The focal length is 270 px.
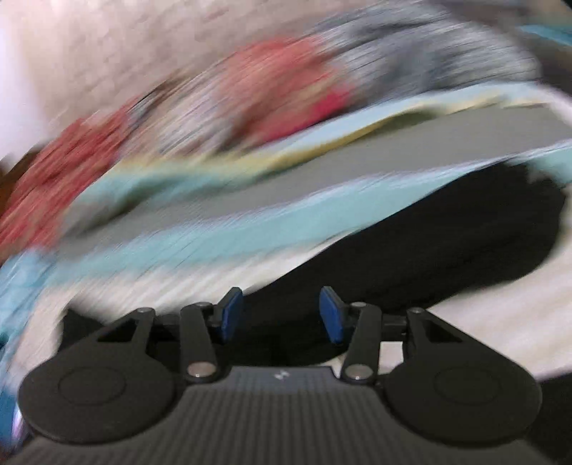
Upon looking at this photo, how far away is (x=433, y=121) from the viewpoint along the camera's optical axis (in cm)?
33.9

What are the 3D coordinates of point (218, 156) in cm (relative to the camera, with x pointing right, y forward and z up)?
(-11.7, 48.7, 14.3)

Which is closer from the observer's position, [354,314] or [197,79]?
[354,314]

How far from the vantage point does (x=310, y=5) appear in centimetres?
82.2

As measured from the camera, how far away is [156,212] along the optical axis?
0.51 m

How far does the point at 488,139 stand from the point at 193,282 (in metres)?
0.43

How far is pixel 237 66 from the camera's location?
1.721 feet

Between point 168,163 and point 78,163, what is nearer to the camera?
point 168,163

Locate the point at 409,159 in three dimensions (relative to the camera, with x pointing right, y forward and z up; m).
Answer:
(0.161, 0.295, 0.089)

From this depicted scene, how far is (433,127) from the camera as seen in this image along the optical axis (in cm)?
33.1

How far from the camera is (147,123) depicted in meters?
0.72

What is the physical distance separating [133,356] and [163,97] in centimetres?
89.8

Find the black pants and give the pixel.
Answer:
(428,250)

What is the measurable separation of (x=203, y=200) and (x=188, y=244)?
106 mm

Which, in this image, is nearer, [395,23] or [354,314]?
[354,314]

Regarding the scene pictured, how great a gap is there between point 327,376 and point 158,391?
0.04 metres

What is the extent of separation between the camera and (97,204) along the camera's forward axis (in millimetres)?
641

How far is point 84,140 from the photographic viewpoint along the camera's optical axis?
2.720ft
